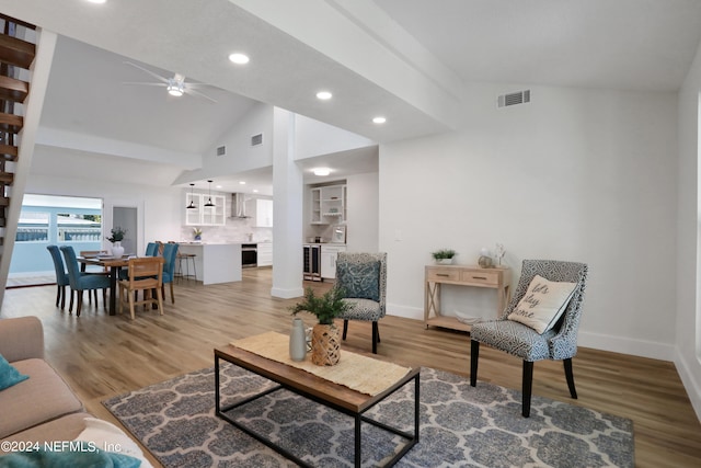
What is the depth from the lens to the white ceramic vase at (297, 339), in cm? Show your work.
Opposite edges: (298, 317), (297, 361)
True size parallel to the image plane ≈ 26.6 cm
Size in the image = √((298 - 297)² + (361 - 317)²) = 44 px
Focal length ≈ 360 px
Depth = focal length × true size / size in the image = 360 × 26.6 / 44 = 217.6 cm
